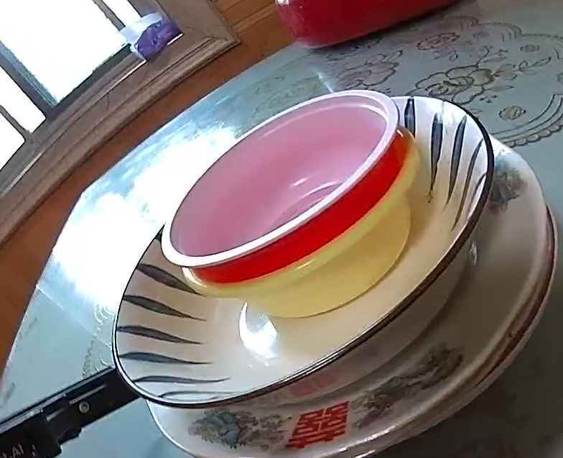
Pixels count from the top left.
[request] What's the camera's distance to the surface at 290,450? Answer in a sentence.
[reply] The surface at 290,450 is at a depth of 12.4 cm.
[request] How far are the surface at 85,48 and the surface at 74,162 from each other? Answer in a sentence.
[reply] Measured point to point, the surface at 85,48 and the surface at 74,162 are 45.2 cm apart.
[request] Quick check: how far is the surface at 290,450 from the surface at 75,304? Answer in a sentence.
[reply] The surface at 290,450 and the surface at 75,304 are 44.6 cm apart.
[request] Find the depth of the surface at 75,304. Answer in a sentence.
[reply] The distance from the camera to the surface at 75,304 is 49.1 cm.
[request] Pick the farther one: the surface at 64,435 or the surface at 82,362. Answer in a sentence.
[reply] Of the surface at 64,435 and the surface at 82,362, the more remote from the camera is the surface at 82,362.
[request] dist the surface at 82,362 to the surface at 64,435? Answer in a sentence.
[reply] As the crow flies, the surface at 82,362 to the surface at 64,435 is 23.5 cm.
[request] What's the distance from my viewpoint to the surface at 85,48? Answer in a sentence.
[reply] In this image, the depth of the surface at 85,48 is roughly 148.7 cm.
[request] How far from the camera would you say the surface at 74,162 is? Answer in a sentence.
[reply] The estimated depth of the surface at 74,162 from the camera is 153.1 cm.
